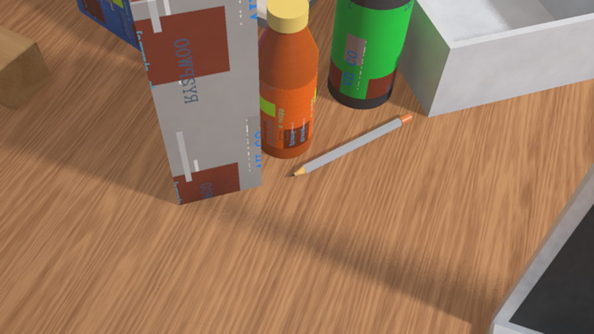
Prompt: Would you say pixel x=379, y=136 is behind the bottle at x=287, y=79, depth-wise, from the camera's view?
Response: Yes.

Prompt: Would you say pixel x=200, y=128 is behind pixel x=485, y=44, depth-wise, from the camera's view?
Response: No.

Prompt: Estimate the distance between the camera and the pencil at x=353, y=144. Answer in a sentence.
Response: The pencil at x=353, y=144 sits about 0.509 metres away.

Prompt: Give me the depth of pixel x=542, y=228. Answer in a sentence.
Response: It's roughly 0.474 metres from the lens.

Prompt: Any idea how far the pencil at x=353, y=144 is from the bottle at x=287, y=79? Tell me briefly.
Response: About 0.110 metres, straight-line.

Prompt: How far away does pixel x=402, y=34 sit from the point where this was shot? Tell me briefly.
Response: Roughly 0.485 metres from the viewpoint.

